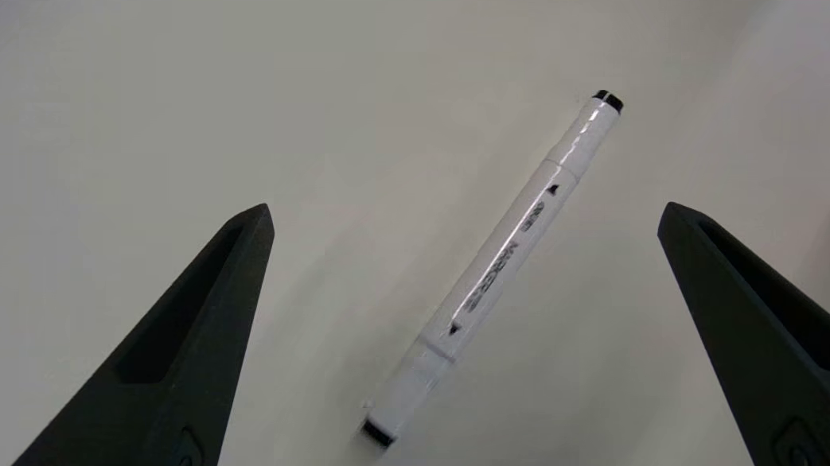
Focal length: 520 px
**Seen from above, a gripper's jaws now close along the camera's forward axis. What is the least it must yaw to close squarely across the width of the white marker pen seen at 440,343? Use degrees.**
54°

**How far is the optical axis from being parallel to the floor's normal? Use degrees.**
10°

